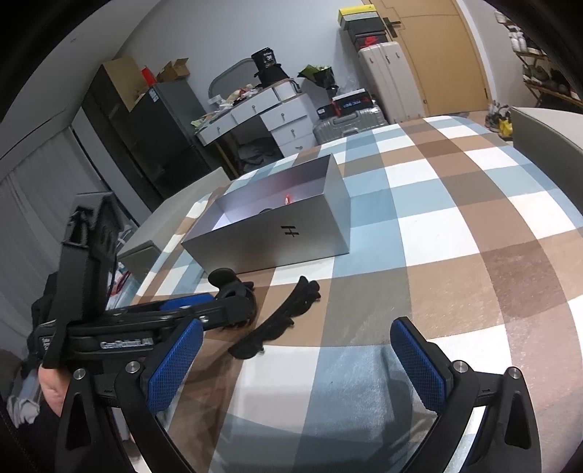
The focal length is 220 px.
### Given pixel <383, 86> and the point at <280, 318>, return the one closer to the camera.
point at <280, 318>

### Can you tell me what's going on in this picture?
A black gripper with blue pads is held over a bed with a checked cover, where a grey box and some small dark objects lie, in a room with a desk and drawers behind.

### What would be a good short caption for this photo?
A gripper reaches over a checked bedspread with a grey box on it.

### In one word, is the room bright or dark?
Bright

